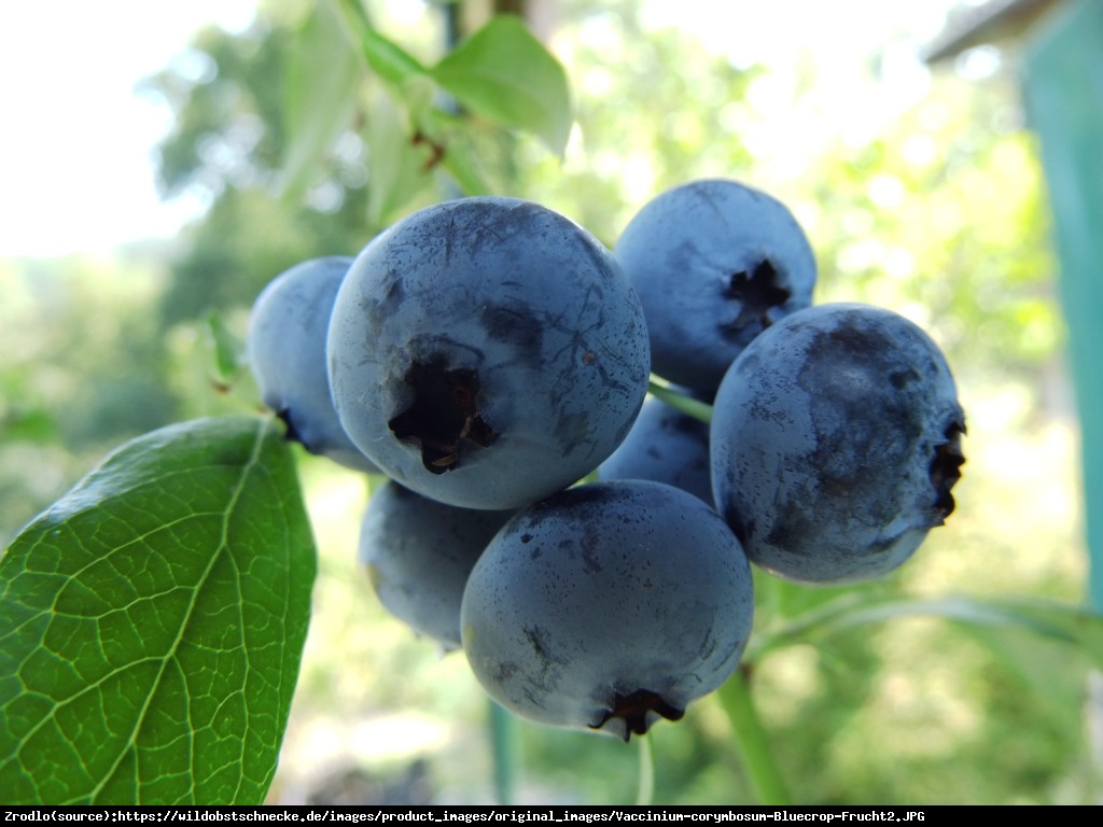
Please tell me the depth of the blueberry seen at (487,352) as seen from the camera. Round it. Around 7 centimetres.
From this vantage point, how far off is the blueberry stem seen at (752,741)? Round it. Around 10 centimetres.
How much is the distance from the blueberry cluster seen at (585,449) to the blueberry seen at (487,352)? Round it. Around 1 centimetre.
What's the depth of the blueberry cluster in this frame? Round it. Around 7 centimetres.
